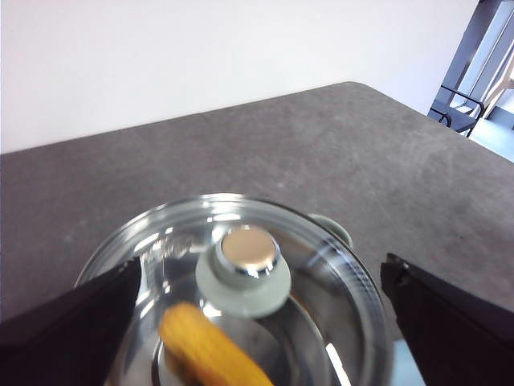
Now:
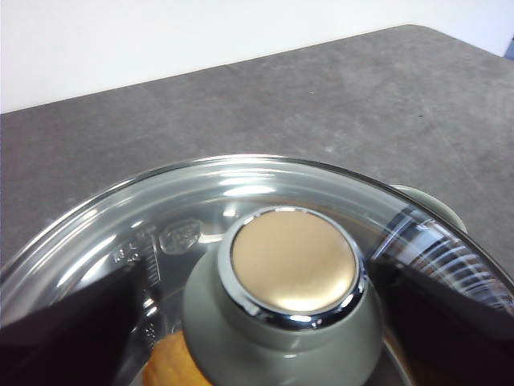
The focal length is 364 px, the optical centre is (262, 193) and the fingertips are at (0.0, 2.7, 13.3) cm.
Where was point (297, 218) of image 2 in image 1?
[252, 232]
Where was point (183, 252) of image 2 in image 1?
[179, 258]
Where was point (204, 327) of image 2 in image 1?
[208, 283]
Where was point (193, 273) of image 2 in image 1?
[199, 260]
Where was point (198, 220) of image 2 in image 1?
[191, 236]
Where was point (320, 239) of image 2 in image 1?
[261, 241]
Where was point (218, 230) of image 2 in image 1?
[205, 242]
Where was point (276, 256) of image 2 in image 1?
[241, 248]
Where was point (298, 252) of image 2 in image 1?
[251, 246]
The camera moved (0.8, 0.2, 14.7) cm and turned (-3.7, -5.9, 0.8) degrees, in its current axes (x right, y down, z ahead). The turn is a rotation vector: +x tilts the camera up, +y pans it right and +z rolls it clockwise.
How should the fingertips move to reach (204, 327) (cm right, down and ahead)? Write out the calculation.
In image 1: (208, 283)
Lens distortion: small
Corrected for the turn = (208, 283) rotated by (3.7, 5.9, -0.8) degrees = (247, 258)
Shift in y = 258 − 327 = -69 px
Pixels from centre = 258 − 193 = 65 px
Depth = (focal length × move down − pixels from centre × move ahead) / shift = (364 × 0.2 − 65 × 14.7) / (-69) = (72.8 − 955.5) / (-69) = -882.7 / (-69) = 12.8 cm
Right of the camera = (x − centre x) × depth / focal length = (204 − 262) × 12.8 / 364 = -2.0 cm
Down from the camera = (y − centre y) × depth / focal length = (327 − 193) × 12.8 / 364 = 4.7 cm
From the fingertips = (right, down, depth) − fingertips = (-2.0, 4.7, 12.8) − (0.0, 2.7, 13.3) = (-2.0, 2.0, -0.5) cm
Would closing now pinch that exact spot? maybe
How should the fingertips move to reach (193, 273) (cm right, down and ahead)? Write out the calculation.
In image 1: (199, 260)
Lens distortion: small
Corrected for the turn = (199, 260) rotated by (3.7, 5.9, -0.8) degrees = (238, 236)
Shift in x = 238 − 193 = 45 px
Pixels from centre = 238 − 262 = -24 px
Depth = (focal length × move right − pixels from centre × move ahead) / shift = (364 × 0.8 − (-24) × 14.7) / 45 = (291.2 − (-352.8)) / 45 = 644 / 45 = 14.3 cm
Right of the camera = (x − centre x) × depth / focal length = (193 − 262) × 14.3 / 364 = -2.7 cm
Down from the camera = (y − centre y) × depth / focal length = (273 − 193) × 14.3 / 364 = 3.1 cm
From the fingertips = (right, down, depth) − fingertips = (-2.7, 3.1, 14.3) − (0.0, 2.7, 13.3) = (-2.7, 0.4, 1.0) cm
Would closing now pinch that exact spot? maybe
